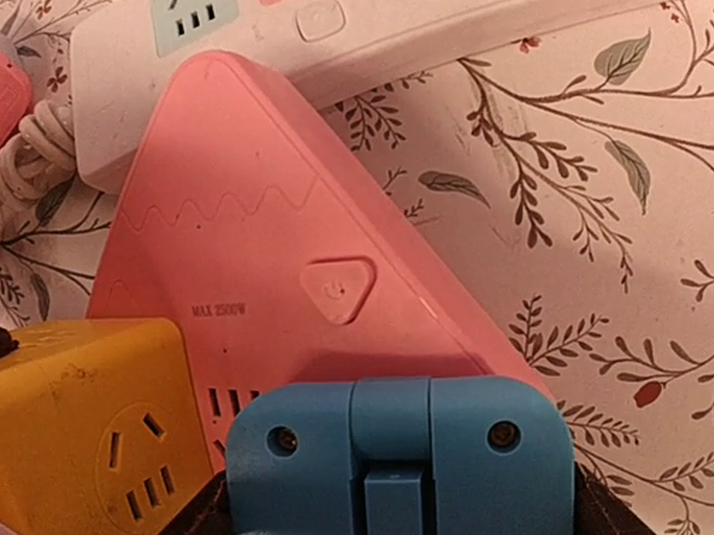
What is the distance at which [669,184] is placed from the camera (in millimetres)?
142

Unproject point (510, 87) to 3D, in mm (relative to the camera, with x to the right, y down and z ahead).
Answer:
(54, -64, 157)

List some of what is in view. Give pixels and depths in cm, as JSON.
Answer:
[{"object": "pink socket", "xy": [281, 239], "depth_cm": 10.4}]

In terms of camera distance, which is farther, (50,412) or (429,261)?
(429,261)

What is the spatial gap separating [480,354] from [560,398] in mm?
70

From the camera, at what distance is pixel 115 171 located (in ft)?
0.522

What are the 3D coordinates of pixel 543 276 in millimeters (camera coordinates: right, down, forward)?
(61, 3, 149)

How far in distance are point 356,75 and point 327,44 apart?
0.017 m

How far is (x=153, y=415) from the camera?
0.098m

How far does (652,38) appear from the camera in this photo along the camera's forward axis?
5.79 inches

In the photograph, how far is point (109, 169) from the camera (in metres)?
0.156

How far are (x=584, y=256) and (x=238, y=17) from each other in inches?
5.61

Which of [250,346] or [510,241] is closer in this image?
[250,346]

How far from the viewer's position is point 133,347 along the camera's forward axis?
0.098 metres

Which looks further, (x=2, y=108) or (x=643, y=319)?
(x=2, y=108)

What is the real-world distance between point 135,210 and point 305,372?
0.061 meters

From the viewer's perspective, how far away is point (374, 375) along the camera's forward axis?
10.0cm

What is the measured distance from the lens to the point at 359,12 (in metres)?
0.139
